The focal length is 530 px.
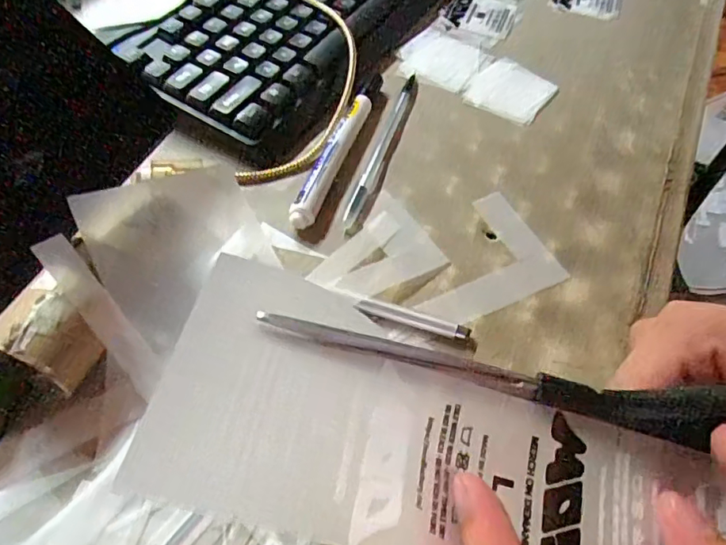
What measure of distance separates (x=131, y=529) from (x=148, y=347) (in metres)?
0.075

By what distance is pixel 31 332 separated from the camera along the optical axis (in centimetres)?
21.7

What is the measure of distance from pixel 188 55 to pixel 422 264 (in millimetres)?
213

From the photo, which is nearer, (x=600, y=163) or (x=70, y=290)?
(x=70, y=290)

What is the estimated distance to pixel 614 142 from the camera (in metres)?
0.358

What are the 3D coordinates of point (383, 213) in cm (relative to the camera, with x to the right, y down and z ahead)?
(1.2, -3.5, 31.5)

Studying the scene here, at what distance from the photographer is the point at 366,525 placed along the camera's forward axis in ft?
0.427

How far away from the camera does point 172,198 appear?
0.889 ft

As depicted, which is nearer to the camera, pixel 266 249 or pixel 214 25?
pixel 266 249

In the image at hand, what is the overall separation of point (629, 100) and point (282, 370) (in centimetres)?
35.8

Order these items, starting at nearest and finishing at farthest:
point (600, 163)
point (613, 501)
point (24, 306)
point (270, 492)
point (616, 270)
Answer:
1. point (270, 492)
2. point (613, 501)
3. point (24, 306)
4. point (616, 270)
5. point (600, 163)

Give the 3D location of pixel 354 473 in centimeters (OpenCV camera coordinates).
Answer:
(-0.2, 5.2, 13.7)

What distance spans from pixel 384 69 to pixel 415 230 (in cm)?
15.4

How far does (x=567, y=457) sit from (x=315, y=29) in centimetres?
33.7

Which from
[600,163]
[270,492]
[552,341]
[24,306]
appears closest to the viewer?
[270,492]

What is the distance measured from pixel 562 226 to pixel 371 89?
6.48 inches

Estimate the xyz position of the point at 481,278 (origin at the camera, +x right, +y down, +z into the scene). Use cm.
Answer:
(6.5, 0.3, 29.2)

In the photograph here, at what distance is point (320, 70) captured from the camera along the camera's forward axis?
36.5 cm

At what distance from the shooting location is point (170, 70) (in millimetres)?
349

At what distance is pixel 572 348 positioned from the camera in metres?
0.269

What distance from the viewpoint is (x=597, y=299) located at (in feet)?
0.937

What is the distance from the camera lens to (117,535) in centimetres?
21.1
